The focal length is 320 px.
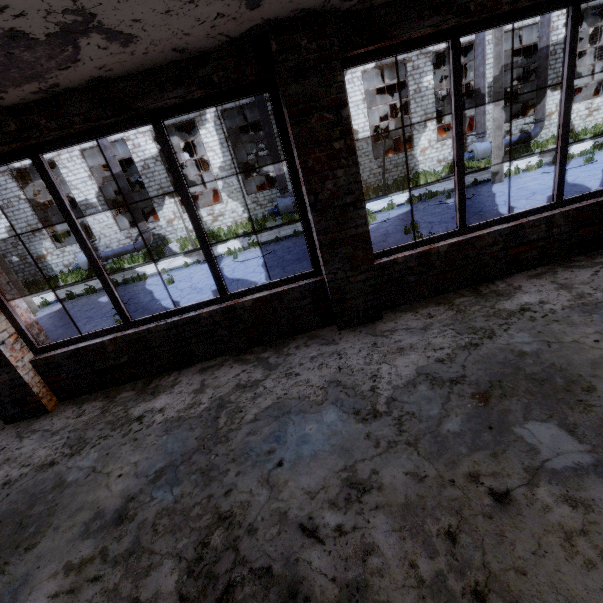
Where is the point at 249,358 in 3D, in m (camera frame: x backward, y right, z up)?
(-4.14, -0.67, -0.74)

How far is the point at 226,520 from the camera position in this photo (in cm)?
225

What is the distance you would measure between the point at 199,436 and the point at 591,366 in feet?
11.6

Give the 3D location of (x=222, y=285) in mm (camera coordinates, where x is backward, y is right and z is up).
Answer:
(-4088, -1003, 199)

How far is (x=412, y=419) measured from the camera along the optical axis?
262cm

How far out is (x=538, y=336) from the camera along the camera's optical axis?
3133 millimetres

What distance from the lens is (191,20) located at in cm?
241

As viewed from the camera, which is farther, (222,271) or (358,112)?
(358,112)

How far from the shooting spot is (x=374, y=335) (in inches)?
153

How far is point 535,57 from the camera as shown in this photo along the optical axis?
36908mm

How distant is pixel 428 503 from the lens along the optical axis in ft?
6.58

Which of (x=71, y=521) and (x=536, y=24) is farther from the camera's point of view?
(x=536, y=24)

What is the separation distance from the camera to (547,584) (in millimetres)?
1533

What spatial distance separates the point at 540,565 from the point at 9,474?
15.0 feet

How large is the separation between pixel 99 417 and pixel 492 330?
4.59m

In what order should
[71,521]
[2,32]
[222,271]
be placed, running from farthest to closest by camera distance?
[222,271] → [71,521] → [2,32]

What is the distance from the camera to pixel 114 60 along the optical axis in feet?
8.89

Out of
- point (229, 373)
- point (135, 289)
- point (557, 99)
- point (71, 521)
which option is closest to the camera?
point (71, 521)

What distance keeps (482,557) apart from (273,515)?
128cm

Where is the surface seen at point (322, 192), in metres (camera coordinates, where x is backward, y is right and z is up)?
(-3.48, 0.23, 1.17)

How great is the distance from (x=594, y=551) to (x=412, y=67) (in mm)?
24982

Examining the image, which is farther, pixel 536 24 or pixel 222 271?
pixel 536 24

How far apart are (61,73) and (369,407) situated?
3825 mm
